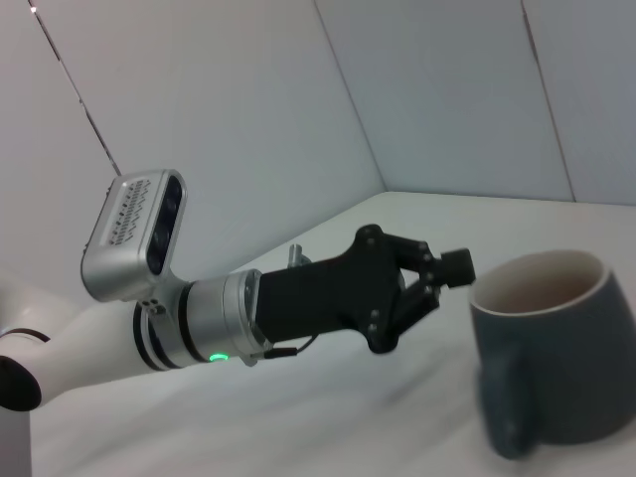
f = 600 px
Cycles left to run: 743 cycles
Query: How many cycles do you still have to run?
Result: 743 cycles
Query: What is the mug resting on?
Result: A white surface.
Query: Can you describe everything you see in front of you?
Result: A white and silver robot arm with a black gripper and a camera mounted on it reaches in from the left over a white surface. A dark grey-green mug with a pale interior stands at the right, close to the gripper's tip. Plain pale panels form the background.
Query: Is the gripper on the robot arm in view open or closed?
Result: It looks open.
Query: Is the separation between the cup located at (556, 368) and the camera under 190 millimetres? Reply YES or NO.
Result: NO
